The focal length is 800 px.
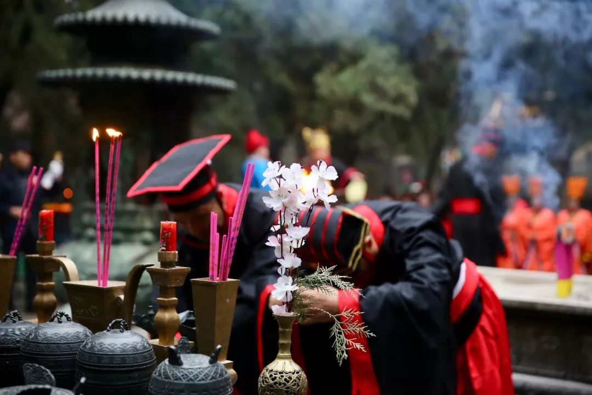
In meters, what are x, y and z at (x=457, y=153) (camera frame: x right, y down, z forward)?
(2.78, -0.75, 13.81)

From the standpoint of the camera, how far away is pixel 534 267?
9734 millimetres

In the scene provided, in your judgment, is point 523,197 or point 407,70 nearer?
point 523,197

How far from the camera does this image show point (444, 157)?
18.1 metres

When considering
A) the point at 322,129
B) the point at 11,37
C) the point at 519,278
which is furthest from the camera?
the point at 322,129

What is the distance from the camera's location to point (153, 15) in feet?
22.6

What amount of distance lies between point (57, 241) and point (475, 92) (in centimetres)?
827

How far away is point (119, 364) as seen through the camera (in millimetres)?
2191

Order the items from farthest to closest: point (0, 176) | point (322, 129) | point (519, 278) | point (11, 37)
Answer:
1. point (322, 129)
2. point (11, 37)
3. point (0, 176)
4. point (519, 278)

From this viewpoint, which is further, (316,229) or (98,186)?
(316,229)

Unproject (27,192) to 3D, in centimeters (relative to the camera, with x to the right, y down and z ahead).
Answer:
(-106, -2, 317)

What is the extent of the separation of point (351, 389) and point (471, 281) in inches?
29.6

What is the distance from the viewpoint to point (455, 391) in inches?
142

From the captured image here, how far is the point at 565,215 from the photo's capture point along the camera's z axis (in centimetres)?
954

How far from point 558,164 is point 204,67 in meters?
6.90

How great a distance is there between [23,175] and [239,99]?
305 inches

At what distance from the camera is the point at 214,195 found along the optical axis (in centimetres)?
349

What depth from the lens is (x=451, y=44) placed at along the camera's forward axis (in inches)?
620

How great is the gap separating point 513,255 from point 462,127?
7.32 meters

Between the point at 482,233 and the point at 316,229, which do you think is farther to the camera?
the point at 482,233

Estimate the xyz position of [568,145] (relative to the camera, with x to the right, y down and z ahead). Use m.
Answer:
(4.55, -0.87, 13.41)

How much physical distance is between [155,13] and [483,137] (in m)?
3.73

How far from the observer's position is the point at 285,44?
16156mm
